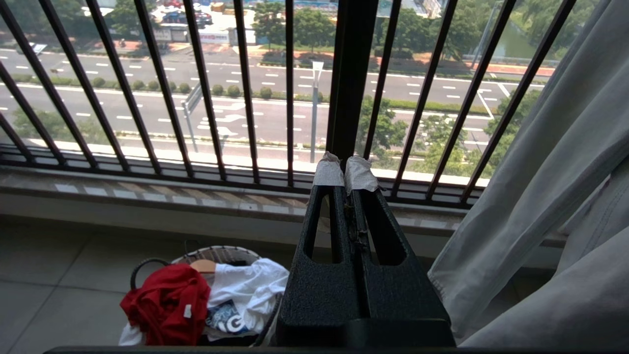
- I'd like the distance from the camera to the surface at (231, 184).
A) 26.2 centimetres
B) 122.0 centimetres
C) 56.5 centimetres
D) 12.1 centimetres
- B)
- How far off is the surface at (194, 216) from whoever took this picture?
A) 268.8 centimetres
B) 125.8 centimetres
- B)
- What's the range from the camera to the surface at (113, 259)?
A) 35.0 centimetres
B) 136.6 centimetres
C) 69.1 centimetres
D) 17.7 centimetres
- B)
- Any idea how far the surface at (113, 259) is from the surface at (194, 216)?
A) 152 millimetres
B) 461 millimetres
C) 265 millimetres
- B)
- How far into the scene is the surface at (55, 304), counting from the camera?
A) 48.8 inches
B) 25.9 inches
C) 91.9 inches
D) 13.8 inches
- A)
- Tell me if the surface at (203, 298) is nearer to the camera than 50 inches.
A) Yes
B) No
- A)
